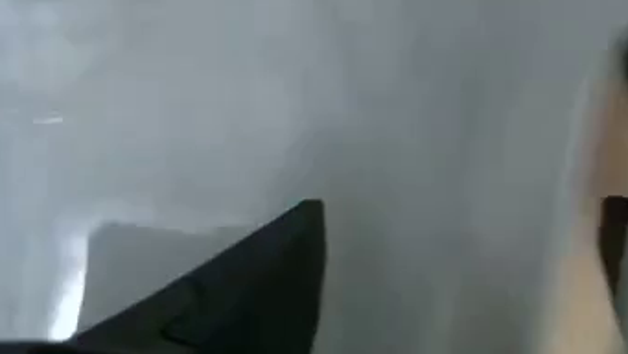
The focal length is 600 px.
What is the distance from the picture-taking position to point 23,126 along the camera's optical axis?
5.32 inches

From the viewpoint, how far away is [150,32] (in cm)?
12.9

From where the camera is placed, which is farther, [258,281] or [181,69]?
[181,69]

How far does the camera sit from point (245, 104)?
128mm

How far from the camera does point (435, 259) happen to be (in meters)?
0.126

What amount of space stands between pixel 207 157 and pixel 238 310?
0.063m

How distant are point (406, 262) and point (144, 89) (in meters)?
0.066

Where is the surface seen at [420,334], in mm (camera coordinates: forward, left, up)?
(127, -23, -33)

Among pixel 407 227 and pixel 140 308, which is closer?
pixel 140 308

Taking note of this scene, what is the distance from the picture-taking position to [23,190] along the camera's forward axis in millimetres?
137

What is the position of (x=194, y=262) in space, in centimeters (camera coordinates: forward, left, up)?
(13.3, 2.4, -1.8)

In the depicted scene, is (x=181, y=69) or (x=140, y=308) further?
(x=181, y=69)

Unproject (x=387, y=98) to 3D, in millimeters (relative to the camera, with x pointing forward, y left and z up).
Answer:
(127, -16, 17)

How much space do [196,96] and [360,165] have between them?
3.7cm

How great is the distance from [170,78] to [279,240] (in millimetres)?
56

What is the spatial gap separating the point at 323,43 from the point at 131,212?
5.4 cm

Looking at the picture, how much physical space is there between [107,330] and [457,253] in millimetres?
78

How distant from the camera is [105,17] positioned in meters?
0.136

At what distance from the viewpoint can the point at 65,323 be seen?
13.8 centimetres

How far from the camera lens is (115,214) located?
135 millimetres

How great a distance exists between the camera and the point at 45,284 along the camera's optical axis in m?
0.137
